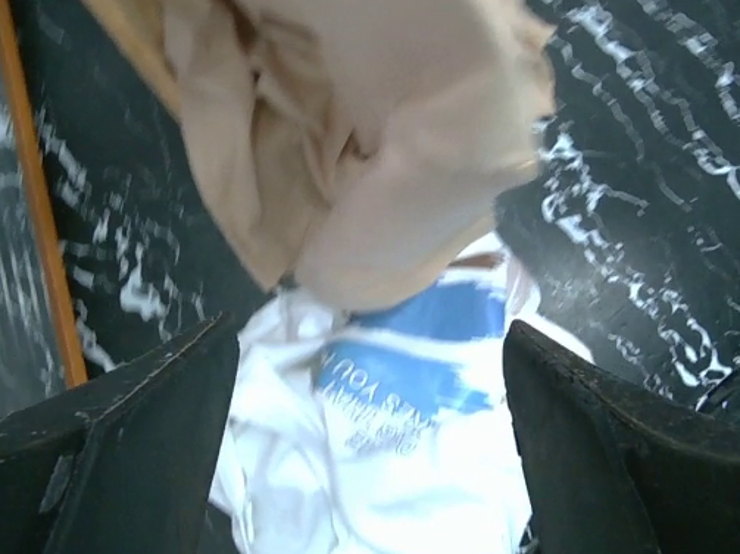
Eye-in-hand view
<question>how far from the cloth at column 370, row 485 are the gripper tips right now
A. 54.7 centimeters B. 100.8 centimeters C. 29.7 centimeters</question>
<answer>C</answer>
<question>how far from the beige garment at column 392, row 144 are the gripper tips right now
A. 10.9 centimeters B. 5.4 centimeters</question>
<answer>B</answer>
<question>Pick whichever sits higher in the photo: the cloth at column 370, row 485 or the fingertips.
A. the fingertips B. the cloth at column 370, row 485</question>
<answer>A</answer>
